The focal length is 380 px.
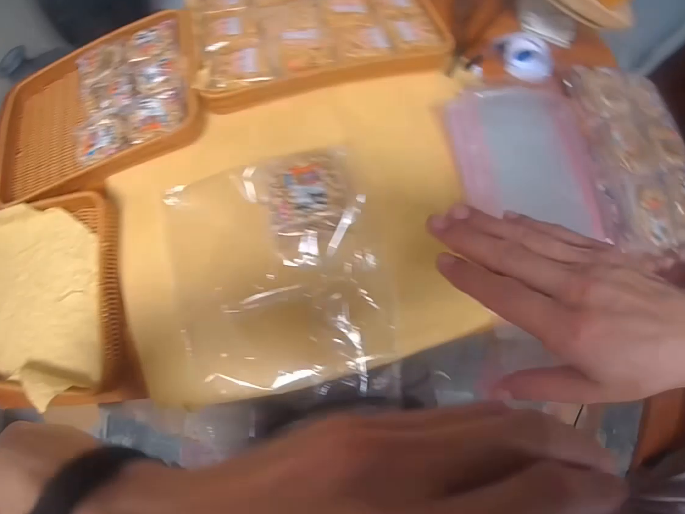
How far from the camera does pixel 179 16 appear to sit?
428 millimetres

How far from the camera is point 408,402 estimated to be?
0.52 meters

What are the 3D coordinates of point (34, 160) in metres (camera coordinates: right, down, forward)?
(-0.461, -0.151, 0.410)

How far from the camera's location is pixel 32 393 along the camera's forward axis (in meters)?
0.31

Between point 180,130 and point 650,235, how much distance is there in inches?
23.82

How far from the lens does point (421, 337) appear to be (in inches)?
15.43

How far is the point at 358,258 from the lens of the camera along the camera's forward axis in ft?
1.34

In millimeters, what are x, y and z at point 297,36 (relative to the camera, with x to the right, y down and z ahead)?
(-55, -290, 431)

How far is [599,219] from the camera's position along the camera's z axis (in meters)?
0.42

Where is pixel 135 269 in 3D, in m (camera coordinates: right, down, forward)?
(-0.244, 0.014, 0.397)

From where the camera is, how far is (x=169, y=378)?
38.2 cm

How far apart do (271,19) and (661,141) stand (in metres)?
0.57

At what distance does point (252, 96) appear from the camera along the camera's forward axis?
0.42m

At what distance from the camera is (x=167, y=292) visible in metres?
0.40
